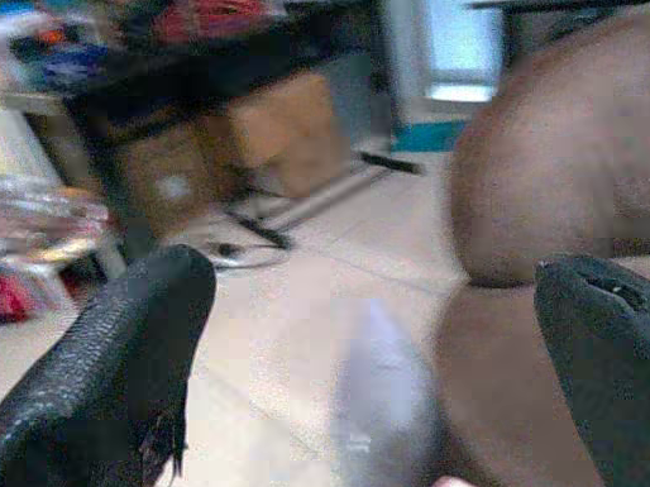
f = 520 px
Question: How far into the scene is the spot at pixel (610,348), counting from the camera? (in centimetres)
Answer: Looks like 8 cm.

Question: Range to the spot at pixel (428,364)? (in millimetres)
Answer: Looks like 801 mm.

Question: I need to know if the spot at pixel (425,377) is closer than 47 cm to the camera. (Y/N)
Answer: N

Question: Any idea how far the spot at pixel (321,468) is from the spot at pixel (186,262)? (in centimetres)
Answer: Somewhere around 107 cm.

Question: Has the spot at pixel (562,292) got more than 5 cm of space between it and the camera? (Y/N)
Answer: Y

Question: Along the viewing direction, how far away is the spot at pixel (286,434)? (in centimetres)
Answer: The spot at pixel (286,434) sits about 116 cm away.

